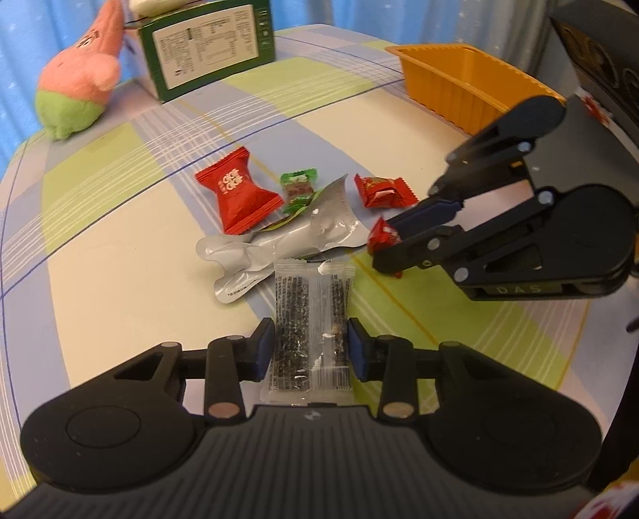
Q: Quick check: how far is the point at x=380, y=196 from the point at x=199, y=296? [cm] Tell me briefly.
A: They're about 14.7 centimeters apart.
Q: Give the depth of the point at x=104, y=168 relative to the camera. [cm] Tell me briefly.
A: About 27.1 centimeters from the camera.
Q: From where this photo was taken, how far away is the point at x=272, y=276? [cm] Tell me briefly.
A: Around 19.5 centimeters.
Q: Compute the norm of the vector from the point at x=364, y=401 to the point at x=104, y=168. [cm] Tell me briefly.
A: Roughly 34.2 centimeters.
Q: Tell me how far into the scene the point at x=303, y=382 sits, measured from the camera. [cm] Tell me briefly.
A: It's 13.7 centimeters away.
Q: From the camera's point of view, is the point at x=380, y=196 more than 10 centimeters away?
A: Yes.
